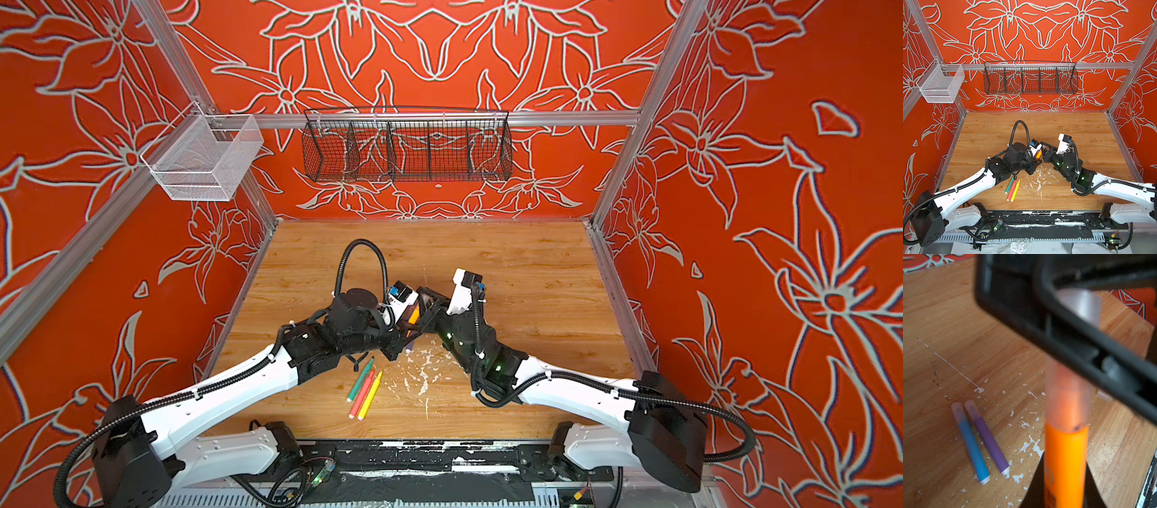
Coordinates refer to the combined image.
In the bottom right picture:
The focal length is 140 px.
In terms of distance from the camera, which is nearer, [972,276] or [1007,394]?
[1007,394]

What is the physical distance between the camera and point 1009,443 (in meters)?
0.269

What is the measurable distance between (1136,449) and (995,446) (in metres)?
0.277

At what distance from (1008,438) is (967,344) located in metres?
0.214

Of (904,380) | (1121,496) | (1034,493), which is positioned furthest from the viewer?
(904,380)

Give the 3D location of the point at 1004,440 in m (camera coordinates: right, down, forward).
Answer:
(-0.040, 0.098, 0.271)

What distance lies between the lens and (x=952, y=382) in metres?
0.313

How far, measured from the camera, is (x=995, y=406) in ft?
0.969

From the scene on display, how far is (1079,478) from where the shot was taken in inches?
2.02

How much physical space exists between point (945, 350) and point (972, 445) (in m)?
0.197

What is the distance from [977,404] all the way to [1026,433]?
0.106 m

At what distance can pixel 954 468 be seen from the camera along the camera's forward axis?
0.254 meters

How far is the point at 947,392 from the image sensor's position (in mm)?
304

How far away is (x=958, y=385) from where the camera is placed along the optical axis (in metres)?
0.311

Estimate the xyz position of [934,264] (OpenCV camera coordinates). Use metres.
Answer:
(-0.271, -0.321, 0.475)

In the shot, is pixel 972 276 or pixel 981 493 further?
pixel 972 276

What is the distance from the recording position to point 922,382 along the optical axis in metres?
0.311
